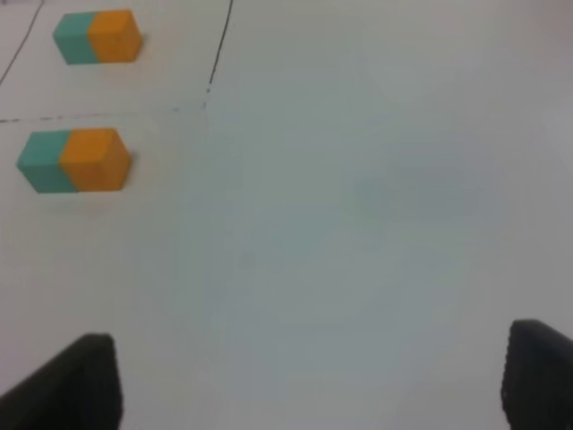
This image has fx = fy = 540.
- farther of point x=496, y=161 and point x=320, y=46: Point x=320, y=46.
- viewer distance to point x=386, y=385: 34.2 centimeters.
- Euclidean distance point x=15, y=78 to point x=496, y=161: 50.2 centimeters.
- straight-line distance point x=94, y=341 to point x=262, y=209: 33.5 centimeters.
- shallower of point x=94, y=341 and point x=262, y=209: Point x=94, y=341.
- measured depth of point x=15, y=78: 60.0 centimeters.
